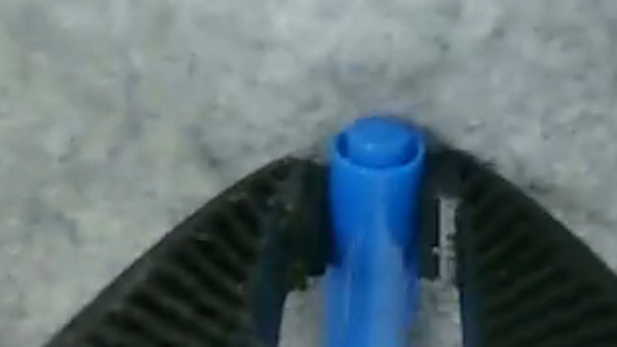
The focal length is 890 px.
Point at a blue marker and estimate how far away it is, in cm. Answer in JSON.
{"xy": [375, 154], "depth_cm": 11.0}
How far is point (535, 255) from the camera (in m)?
0.10
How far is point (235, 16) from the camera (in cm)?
10.5
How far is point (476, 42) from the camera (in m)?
0.10
